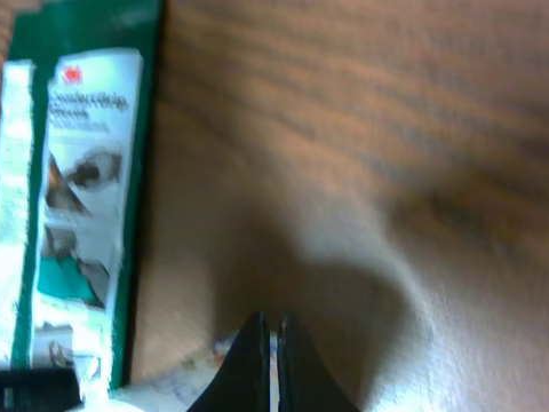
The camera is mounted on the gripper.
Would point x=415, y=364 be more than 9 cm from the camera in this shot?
Yep
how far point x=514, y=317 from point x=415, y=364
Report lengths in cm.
3.7 cm
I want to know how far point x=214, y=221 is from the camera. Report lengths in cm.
17.5 cm
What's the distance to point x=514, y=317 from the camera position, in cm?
12.2 cm
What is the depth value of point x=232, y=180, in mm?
171 mm
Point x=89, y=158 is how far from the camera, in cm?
19.3 cm
